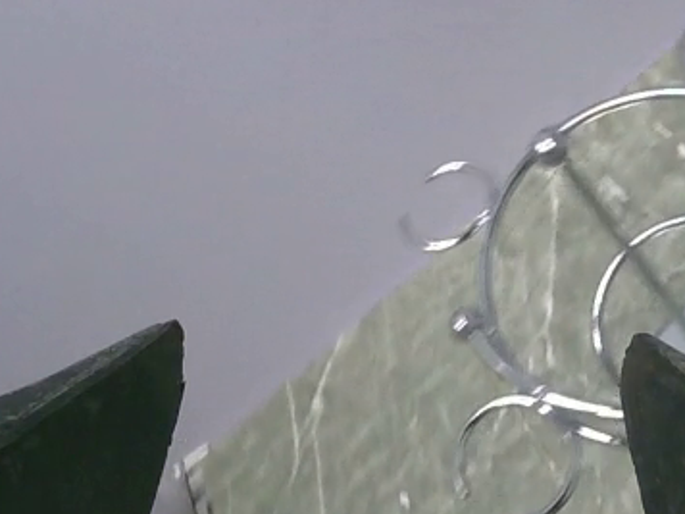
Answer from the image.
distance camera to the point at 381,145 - 0.588 m
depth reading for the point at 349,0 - 0.509 m
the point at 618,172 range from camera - 0.582 m
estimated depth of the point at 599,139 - 0.608 m
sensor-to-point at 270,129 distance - 0.551 m
